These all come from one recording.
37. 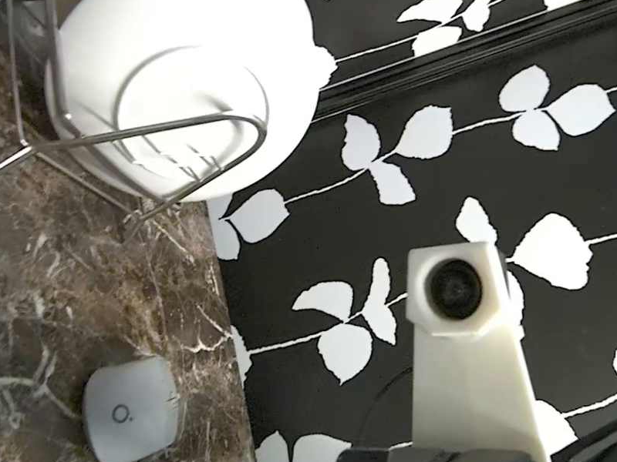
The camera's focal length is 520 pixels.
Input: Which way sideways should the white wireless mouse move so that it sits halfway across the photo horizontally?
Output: right
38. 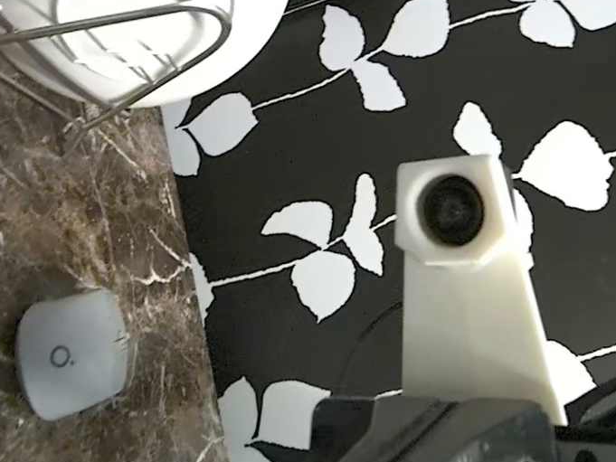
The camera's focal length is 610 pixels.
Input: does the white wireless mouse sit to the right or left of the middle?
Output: left
